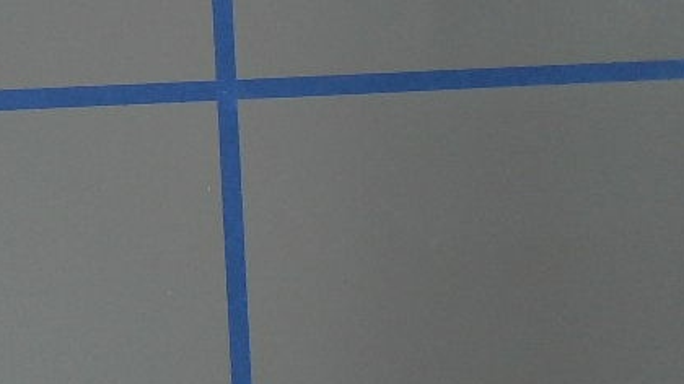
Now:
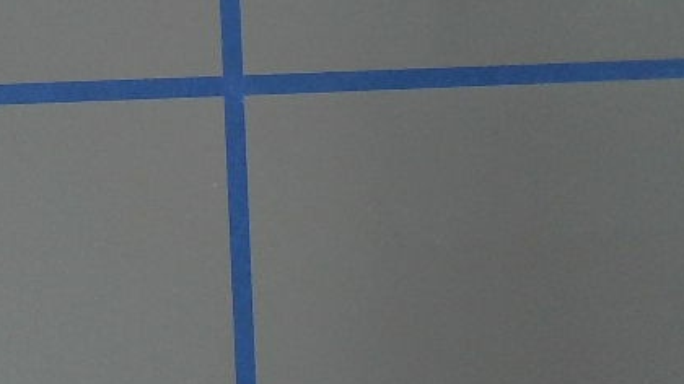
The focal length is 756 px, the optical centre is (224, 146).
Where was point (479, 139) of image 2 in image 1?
[472, 141]
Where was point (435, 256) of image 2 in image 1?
[429, 258]
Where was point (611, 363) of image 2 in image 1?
[605, 363]
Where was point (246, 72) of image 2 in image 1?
[239, 76]
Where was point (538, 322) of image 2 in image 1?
[532, 323]
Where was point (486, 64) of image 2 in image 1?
[478, 66]
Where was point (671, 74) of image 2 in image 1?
[663, 74]
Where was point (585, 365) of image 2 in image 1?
[579, 365]
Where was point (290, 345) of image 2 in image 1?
[285, 348]
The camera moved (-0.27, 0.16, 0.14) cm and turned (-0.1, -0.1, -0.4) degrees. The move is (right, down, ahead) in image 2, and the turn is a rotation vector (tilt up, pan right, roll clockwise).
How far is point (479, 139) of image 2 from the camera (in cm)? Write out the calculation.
In image 1: (472, 141)
Lens distortion: small
Corrected for the turn = (472, 141) rotated by (0.1, 0.1, 0.4) degrees = (473, 141)
Parallax in x = 473 - 479 = -6 px, too small to triangulate
Depth by eye ≈ 37.9 cm
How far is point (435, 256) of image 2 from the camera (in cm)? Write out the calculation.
In image 1: (429, 258)
Lens distortion: small
Corrected for the turn = (429, 258) rotated by (0.1, 0.1, 0.4) degrees = (430, 258)
Parallax in x = 430 - 435 = -5 px, too small to triangulate
Depth by eye ≈ 37.9 cm
